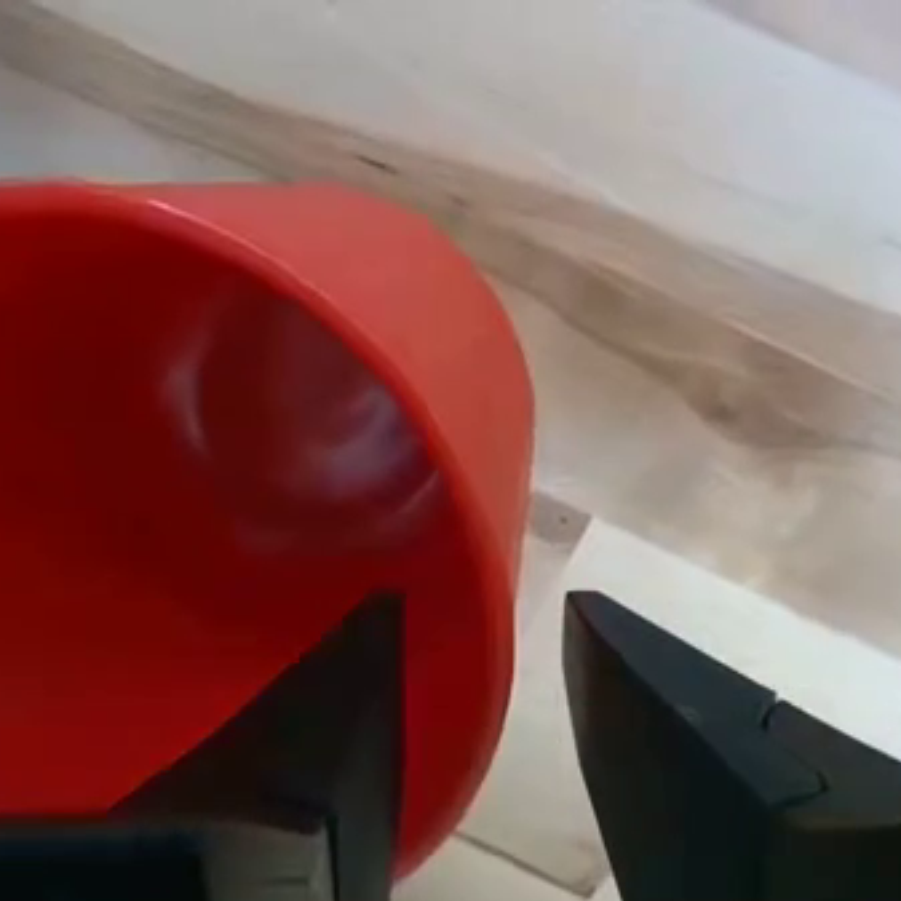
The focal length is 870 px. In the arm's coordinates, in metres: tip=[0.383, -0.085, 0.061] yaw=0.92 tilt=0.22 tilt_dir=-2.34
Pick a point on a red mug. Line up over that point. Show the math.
Red mug: at (135, 413)
Going straight down, the gripper lands at: (555, 467)
Gap right in the image ≈ -0.074 m
Gap up in the image ≈ 0.013 m
Image right, in the arm's axes = (cos(yaw), sin(yaw)) = (cos(0.92), sin(0.92)) = (0.606, 0.796)
Image up, in the arm's axes = (-sin(yaw), cos(yaw)) = (-0.796, 0.606)
Move = gap right × image right + gap up × image up = -0.074 × (0.606, 0.796) + 0.013 × (-0.796, 0.606) = (-0.055, -0.051) m
Target = tip + move = (0.383, -0.085) + (-0.055, -0.051) = (0.328, -0.136) m
Length of the move = √((-0.055)² + (-0.051)²) = 0.075 m
Lined up to begin with (within 0.02 m)? 0.075 ≥ 0.02, so no
